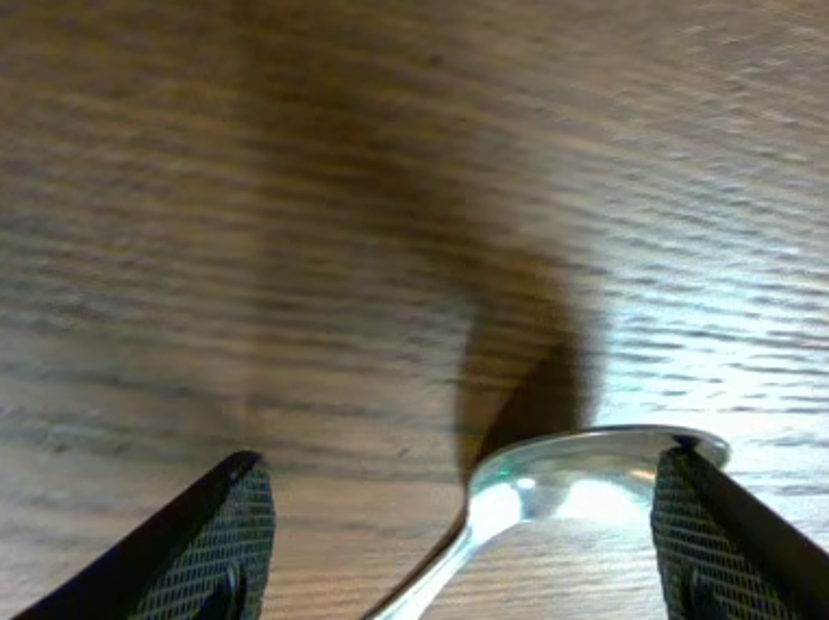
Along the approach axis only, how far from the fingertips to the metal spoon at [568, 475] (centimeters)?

Approximately 1.4 cm.

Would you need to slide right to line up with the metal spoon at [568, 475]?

Yes.

